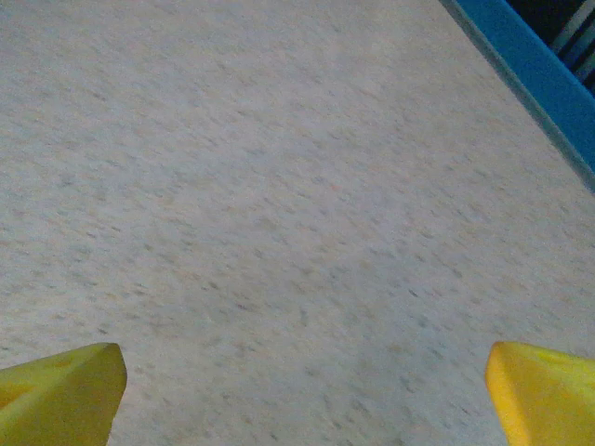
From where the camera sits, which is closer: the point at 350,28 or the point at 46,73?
the point at 46,73

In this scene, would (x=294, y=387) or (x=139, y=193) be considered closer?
(x=294, y=387)

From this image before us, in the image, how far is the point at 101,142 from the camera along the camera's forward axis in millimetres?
220

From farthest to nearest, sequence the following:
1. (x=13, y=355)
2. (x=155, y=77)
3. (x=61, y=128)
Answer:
1. (x=155, y=77)
2. (x=61, y=128)
3. (x=13, y=355)

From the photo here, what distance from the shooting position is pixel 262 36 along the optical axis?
0.282m

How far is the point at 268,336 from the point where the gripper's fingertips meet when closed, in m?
0.080

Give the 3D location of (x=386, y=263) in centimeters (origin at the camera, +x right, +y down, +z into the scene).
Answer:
(4.7, 2.0, 19.4)

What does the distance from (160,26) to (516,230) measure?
292 mm

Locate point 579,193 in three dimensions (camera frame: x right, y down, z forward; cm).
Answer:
(18.0, -2.1, 23.0)

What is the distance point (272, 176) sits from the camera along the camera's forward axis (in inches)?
8.54

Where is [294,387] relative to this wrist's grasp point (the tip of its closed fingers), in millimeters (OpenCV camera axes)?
(-3, 36, 66)

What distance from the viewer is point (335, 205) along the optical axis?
21.0 centimetres

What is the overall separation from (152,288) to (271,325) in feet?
0.200

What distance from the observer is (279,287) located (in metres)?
0.182

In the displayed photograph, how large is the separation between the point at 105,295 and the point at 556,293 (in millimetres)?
232

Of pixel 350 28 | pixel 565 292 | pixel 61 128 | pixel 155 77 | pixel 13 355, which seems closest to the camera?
pixel 13 355

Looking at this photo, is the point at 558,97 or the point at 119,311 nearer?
the point at 119,311

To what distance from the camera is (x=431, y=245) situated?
0.202 metres

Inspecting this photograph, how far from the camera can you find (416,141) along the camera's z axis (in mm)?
241

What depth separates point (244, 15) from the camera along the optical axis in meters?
0.296

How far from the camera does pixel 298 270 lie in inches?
7.40

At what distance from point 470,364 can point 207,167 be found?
0.573 feet

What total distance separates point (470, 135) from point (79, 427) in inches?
10.26

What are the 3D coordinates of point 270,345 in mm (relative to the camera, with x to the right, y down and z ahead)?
(-13, 55, 168)

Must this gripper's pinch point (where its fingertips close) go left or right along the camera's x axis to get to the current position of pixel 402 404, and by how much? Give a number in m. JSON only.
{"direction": "right", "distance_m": 0.044}

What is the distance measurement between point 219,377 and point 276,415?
0.029 m

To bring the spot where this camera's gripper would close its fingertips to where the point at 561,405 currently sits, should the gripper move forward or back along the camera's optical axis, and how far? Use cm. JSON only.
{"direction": "back", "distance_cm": 2.5}
